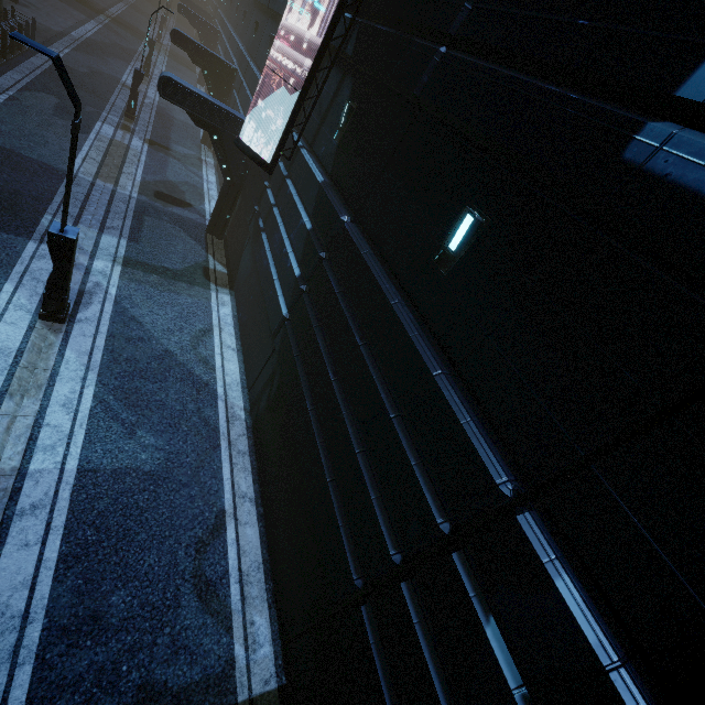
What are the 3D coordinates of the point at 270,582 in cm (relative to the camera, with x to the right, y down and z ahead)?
(-170, 475, 730)

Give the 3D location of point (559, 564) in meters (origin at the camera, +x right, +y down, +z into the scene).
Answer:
(1.85, 1.90, 3.15)

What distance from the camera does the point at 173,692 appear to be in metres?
5.48

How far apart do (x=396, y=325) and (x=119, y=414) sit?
677 centimetres

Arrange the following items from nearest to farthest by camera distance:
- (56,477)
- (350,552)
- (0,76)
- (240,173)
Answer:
(350,552), (56,477), (240,173), (0,76)

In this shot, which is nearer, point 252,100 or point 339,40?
point 339,40

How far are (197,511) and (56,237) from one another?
6520mm

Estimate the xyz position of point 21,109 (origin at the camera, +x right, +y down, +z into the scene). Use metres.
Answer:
(-13.70, -10.06, 14.59)

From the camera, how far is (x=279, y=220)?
10.5 meters

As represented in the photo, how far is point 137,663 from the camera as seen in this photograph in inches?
216

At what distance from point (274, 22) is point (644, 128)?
791 inches

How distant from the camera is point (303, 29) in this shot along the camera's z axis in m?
10.6

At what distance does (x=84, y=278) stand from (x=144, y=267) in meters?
2.01

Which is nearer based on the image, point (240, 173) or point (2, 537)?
point (2, 537)

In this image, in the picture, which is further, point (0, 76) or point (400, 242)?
point (0, 76)

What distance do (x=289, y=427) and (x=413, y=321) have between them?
416cm

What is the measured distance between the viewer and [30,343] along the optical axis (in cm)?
803

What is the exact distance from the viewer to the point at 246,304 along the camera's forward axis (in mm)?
12141

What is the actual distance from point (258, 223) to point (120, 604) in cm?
1063

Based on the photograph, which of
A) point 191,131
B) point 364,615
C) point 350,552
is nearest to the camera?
point 364,615

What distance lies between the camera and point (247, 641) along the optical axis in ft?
21.0

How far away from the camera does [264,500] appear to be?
27.1 feet

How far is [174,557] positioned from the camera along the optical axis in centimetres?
670
